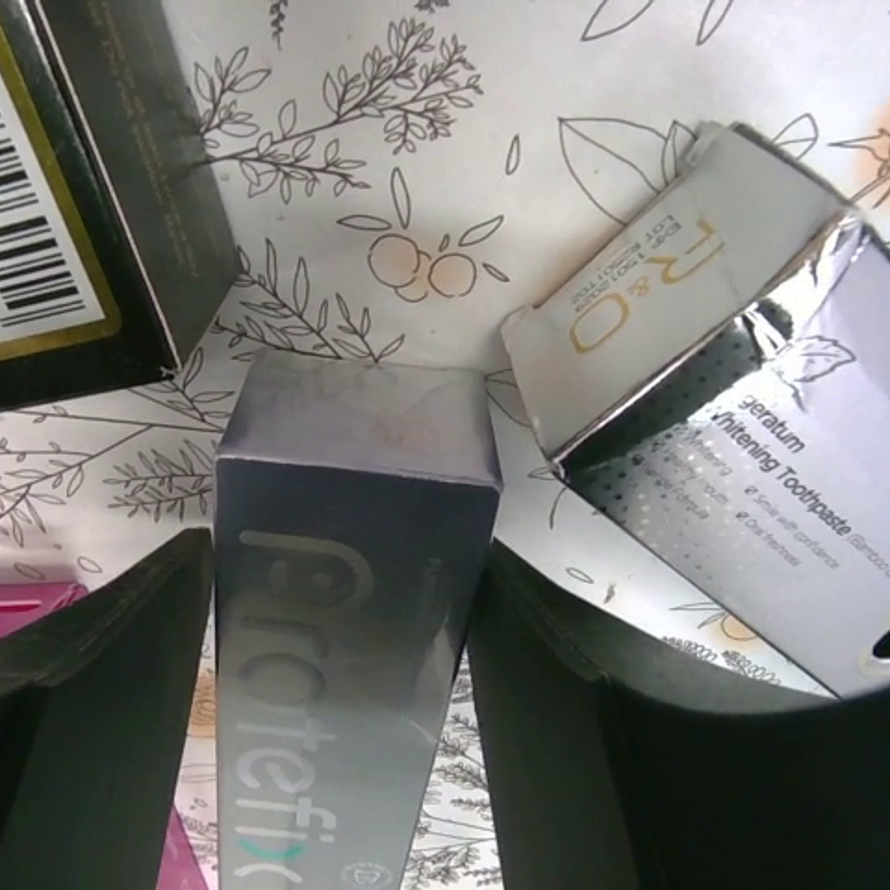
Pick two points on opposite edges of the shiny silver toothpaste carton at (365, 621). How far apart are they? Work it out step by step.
Physical size ≈ 4.2 cm
Edges: (216, 621), (466, 621)
Apparent size = 466 − 216 = 250 px
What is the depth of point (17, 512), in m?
0.163
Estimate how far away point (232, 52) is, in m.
0.111
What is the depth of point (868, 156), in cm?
11.2
